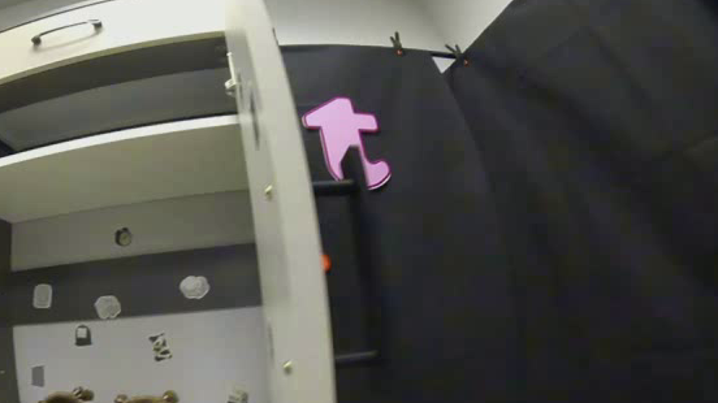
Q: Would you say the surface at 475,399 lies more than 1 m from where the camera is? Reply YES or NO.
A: NO
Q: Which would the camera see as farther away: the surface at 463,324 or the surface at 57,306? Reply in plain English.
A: the surface at 463,324
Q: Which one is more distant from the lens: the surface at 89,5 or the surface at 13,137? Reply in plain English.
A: The surface at 13,137 sits farther back.
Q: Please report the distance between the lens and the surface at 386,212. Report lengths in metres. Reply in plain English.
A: Maybe 0.924 m.
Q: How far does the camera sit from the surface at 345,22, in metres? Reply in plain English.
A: That's 1.790 m.
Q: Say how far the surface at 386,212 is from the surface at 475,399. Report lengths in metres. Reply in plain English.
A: roughly 0.498 m
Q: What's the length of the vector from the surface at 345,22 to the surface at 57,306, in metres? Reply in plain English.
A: Just about 1.756 m.
